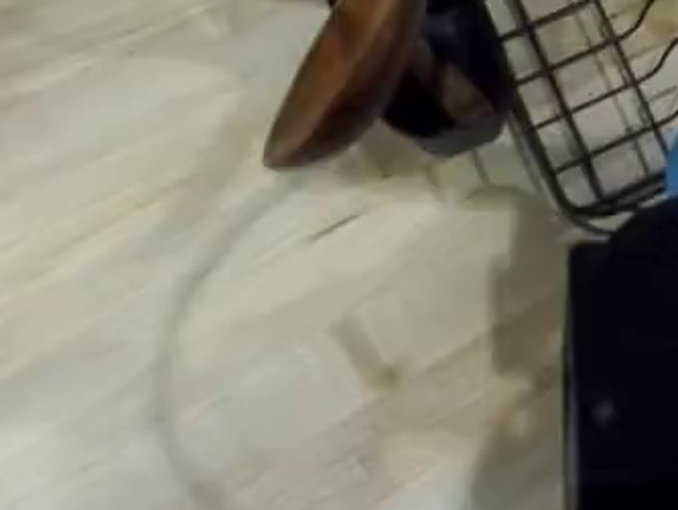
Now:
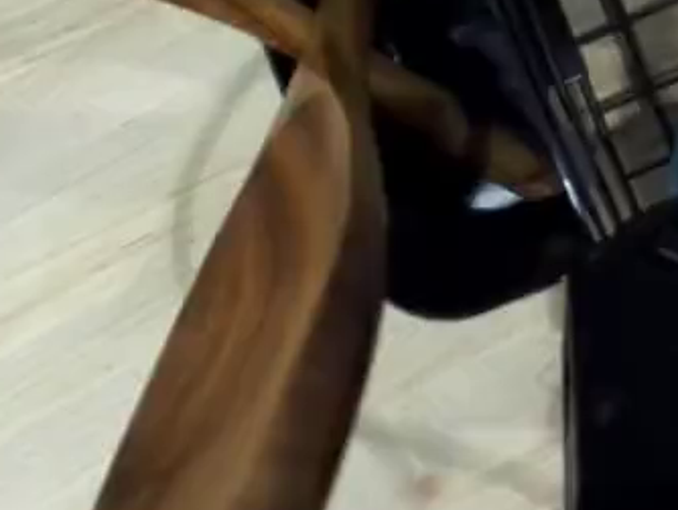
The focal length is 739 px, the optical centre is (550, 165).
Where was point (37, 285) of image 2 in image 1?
[83, 219]
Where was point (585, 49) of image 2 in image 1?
[506, 45]
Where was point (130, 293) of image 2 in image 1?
[158, 224]
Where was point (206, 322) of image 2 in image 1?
[312, 79]
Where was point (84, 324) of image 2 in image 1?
[119, 249]
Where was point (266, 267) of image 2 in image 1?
[347, 48]
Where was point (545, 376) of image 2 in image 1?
[479, 282]
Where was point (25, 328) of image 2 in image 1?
[70, 253]
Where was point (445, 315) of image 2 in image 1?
[427, 134]
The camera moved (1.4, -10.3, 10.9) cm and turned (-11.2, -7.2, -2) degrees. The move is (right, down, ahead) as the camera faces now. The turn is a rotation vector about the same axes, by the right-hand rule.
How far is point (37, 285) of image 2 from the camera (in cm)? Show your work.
Same point in image 1: (83, 219)
Lens distortion: small
Without the rotation = (83, 219) rotated by (11.2, 7.2, 2) degrees = (202, 61)
Shift in y = 61 - 285 = -224 px
Pixels from centre = 61 - 165 = -104 px
Depth = (focal length * move down - pixels from centre * move ahead) / shift = (739 * (-10.3) - (-104) * 10.9) / (-224) = (-7611.7 - (-1133.6)) / (-224) = -6478.1 / (-224) = 28.9 cm
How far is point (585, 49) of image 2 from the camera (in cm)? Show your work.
Same point in image 1: (506, 45)
Lens distortion: small
Without the rotation = (506, 45) rotated by (11.2, 7.2, 2) degrees = (606, -110)
Shift in y = -110 - 49 = -159 px
Pixels from centre = -110 - 165 = -275 px
Depth = (focal length * move down - pixels from centre * move ahead) / shift = (739 * (-10.3) - (-275) * 10.9) / (-159) = (-7611.7 - (-2997.5)) / (-159) = -4614.2 / (-159) = 29.0 cm
